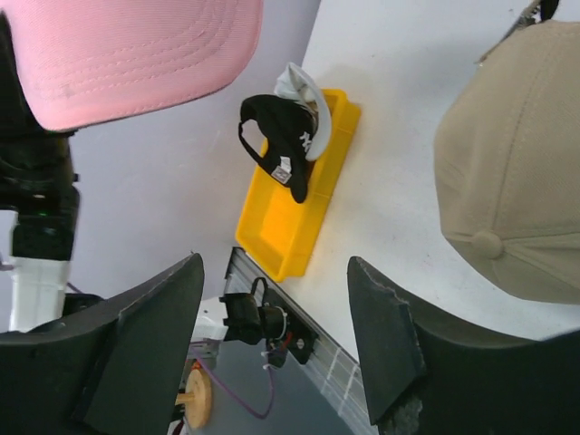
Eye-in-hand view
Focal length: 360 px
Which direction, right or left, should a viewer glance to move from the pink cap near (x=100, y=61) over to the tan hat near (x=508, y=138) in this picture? Right
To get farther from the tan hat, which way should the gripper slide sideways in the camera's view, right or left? Left
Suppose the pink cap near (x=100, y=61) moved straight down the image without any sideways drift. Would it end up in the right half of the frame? No
